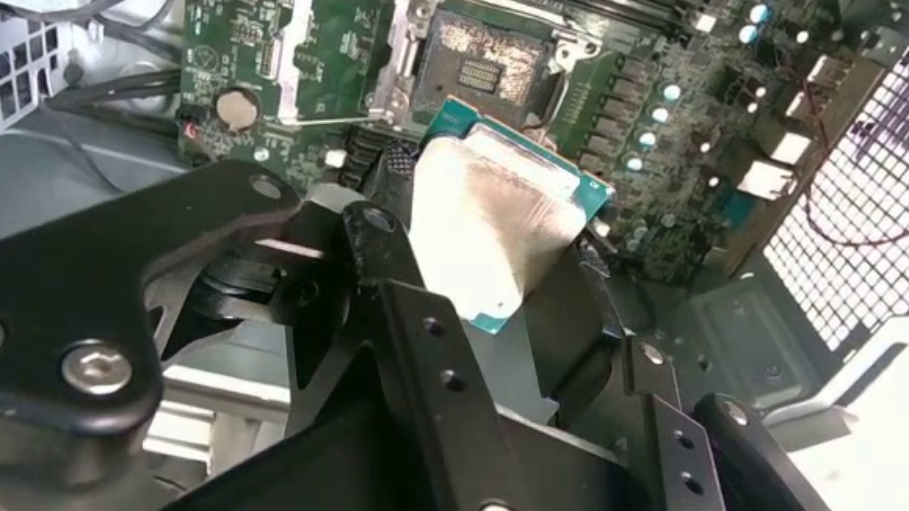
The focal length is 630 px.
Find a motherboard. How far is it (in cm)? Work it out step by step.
Position in the image: (626, 24)
Endpoints: (182, 85), (787, 85)
Size in pixels = 787 - 182 = 605 px
Physical size ~ 30.0 cm
Distance = focal length * physical size / size in pixels = 630 * 30.0 / 605 = 31.2 cm
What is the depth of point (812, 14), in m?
0.286
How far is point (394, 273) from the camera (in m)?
0.099
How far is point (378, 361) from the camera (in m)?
0.084
